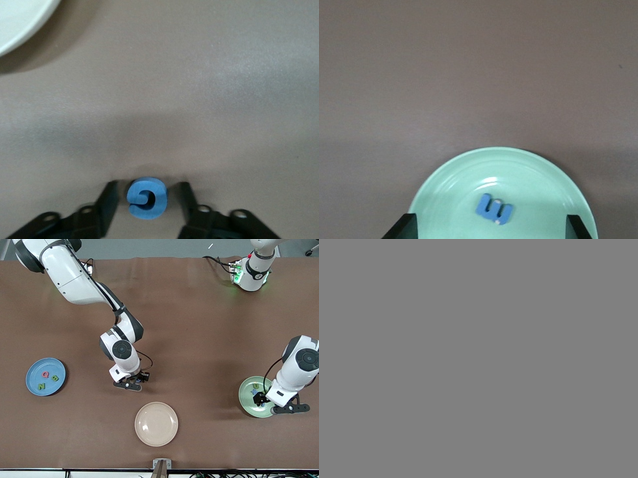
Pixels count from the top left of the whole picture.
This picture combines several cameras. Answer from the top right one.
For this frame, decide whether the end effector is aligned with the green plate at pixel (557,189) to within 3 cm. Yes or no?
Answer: no
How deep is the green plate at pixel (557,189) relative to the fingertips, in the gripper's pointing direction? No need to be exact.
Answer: 4 in
